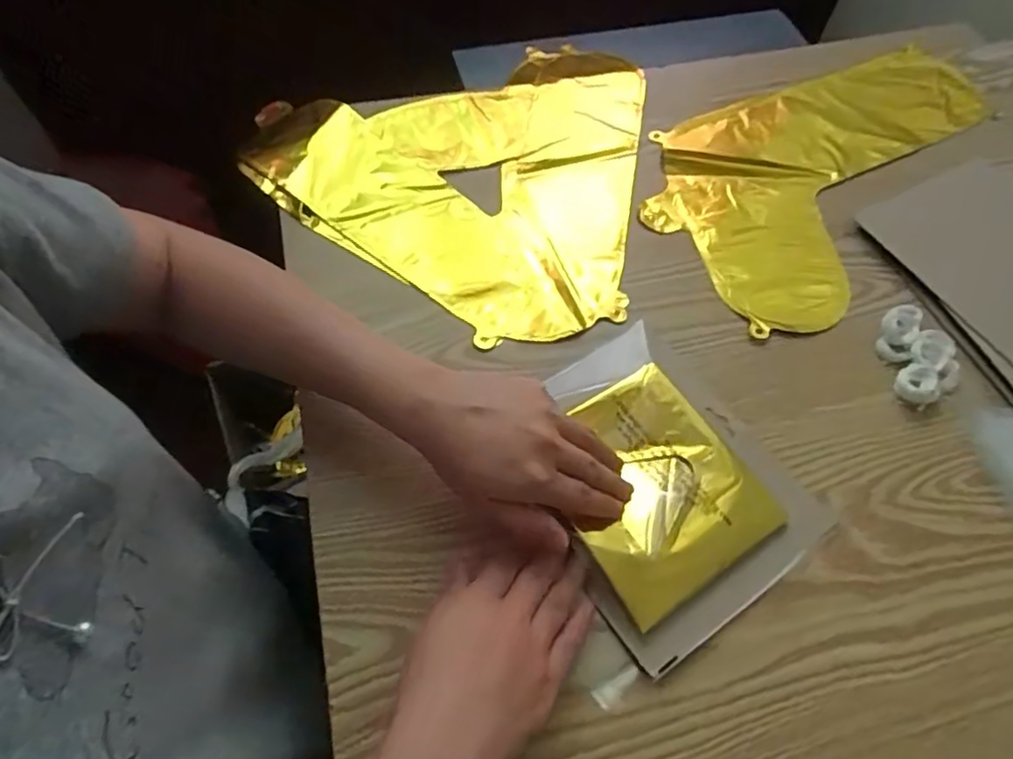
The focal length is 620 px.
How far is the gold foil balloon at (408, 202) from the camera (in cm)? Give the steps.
Edge pixels: (237, 165), (636, 165)
True size ≈ 36.0 cm
Size in the image = 636 − 237 = 399 px
Depth = focal length × true size / size in the image = 620 × 36.0 / 399 = 55.9 cm
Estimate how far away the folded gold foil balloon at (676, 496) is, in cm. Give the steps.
Edge pixels: (579, 405), (715, 576)
True size ≈ 14.4 cm
Size in the image = √((715 − 579)² + (576 − 405)²) = 218 px
Depth = focal length × true size / size in the image = 620 × 14.4 / 218 = 41.0 cm
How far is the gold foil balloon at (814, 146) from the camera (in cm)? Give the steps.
Edge pixels: (945, 62), (750, 336)
True size ≈ 31.2 cm
Size in the image = √((945 − 750)² + (336 − 62)²) = 336 px
Depth = focal length × true size / size in the image = 620 × 31.2 / 336 = 57.6 cm
